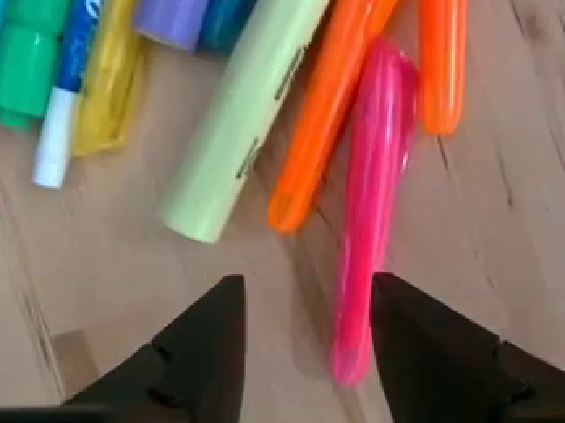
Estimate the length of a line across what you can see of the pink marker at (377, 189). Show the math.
Real size ≈ 9.1 cm
Endpoints: (361, 380), (390, 40)
Size in the image = sqrt((390 - 361)^2 + (380 - 40)^2) = 341 px
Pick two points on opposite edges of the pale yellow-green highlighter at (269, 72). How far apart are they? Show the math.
Real size ≈ 1.8 cm
Endpoints: (230, 54), (292, 83)
Size in the image = sqrt((292 - 230)^2 + (83 - 54)^2) = 68 px
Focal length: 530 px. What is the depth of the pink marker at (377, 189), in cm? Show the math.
Distance from the camera = focal length * real size / size in the image = 530 * 9.1 / 341 = 14.1 cm
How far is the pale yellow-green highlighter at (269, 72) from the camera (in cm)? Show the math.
Distance from the camera = focal length * real size / size in the image = 530 * 1.8 / 68 = 14.0 cm
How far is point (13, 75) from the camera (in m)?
0.153
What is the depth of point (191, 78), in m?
0.155
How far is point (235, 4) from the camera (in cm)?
14.2
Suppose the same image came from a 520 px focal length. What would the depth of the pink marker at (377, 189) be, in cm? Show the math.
Distance from the camera = focal length * real size / size in the image = 520 * 9.1 / 341 = 13.9 cm
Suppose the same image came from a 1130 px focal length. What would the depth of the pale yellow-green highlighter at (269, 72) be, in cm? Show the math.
Distance from the camera = focal length * real size / size in the image = 1130 * 1.8 / 68 = 29.9 cm
